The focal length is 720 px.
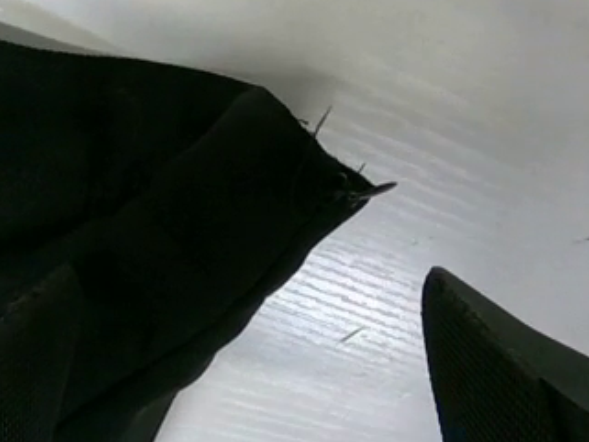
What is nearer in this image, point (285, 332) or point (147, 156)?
point (147, 156)

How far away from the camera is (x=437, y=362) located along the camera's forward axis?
137 millimetres

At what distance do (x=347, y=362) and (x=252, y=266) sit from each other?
56 mm

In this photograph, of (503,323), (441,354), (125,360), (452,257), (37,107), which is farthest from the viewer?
(452,257)

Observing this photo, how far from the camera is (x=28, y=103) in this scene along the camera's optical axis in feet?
0.552

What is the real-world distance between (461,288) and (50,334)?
75mm

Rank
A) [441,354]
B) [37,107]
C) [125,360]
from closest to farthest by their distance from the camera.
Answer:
1. [441,354]
2. [37,107]
3. [125,360]

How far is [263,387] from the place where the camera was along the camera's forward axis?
0.225 metres

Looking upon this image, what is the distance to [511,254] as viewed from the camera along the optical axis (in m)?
0.215

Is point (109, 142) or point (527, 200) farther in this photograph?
point (527, 200)

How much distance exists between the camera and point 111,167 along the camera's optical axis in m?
0.179

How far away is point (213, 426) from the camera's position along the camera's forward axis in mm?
230

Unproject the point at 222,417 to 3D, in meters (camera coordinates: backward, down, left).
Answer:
(-0.229, 0.062, 0.023)

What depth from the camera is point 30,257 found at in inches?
7.09

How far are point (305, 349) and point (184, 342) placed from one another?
1.69 inches

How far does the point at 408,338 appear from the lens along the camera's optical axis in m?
0.224

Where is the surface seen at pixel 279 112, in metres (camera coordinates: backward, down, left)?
(-0.176, -0.027, 0.004)

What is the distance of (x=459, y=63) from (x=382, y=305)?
0.075 meters

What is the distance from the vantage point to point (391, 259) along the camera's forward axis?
0.210 metres

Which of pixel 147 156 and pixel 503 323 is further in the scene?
pixel 147 156

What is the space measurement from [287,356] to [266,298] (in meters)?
0.023

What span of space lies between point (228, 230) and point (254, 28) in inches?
1.97

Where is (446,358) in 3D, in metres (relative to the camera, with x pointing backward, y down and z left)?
(-0.129, 0.024, -0.027)
